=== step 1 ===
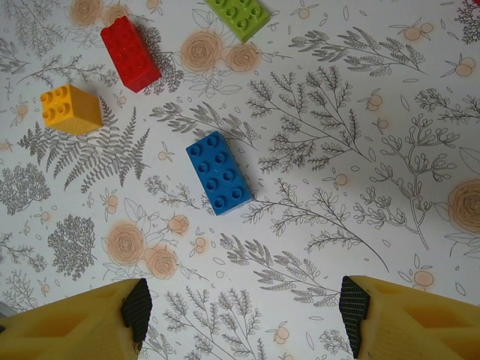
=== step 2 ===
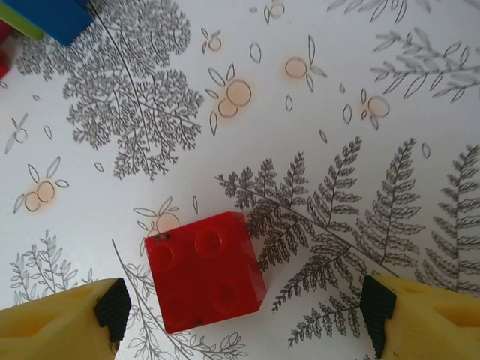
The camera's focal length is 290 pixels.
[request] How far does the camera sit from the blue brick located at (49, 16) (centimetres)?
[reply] 12.1
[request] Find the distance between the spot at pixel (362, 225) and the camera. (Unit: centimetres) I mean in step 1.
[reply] 22.9
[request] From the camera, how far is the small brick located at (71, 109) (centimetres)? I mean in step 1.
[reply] 25.6
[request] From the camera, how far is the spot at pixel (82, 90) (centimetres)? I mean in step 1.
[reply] 30.2
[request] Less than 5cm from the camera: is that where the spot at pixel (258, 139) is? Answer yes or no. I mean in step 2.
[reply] No.
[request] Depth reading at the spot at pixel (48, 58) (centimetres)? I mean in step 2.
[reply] 13.9
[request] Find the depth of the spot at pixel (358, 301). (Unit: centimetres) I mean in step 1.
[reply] 8.1
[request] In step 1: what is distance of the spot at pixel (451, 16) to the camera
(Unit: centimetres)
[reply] 22.6
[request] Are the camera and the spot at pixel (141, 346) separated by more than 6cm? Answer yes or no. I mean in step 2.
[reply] Yes.
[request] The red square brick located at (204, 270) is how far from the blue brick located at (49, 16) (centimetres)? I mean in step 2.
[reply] 12.3
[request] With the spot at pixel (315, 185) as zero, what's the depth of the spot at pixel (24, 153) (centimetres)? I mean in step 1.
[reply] 7.3
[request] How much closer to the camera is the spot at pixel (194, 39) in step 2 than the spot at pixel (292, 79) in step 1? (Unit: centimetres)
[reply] 12.7
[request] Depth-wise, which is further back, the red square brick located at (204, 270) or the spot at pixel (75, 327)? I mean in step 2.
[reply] red square brick located at (204, 270)
